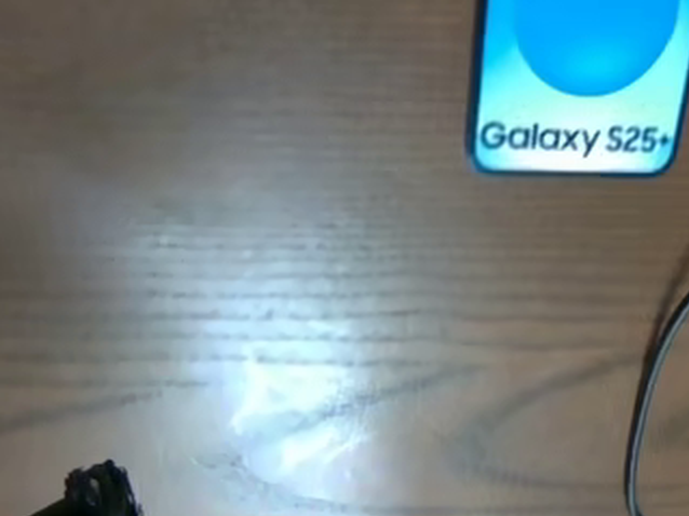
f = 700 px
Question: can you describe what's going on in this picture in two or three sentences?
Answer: it's a view down onto a brown wood-grain surface with a bright patch of glare near the bottom. a phone with a lit screen is partly in view at the top right, and a dark cable curves along the right edge. a bit of a black gripper finger pokes in at the bottom left.

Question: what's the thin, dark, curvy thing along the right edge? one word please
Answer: cable

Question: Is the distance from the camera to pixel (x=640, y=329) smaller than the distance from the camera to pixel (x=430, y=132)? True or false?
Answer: false

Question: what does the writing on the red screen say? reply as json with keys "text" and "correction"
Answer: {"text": "Galaxy S25+", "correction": "the screen is blue, not red"}

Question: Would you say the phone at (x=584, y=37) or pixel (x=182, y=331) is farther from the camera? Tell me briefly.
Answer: Pixel (x=182, y=331), I'd say.

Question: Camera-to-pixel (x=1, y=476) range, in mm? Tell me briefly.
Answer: Pixel (x=1, y=476) sits about 269 mm away.

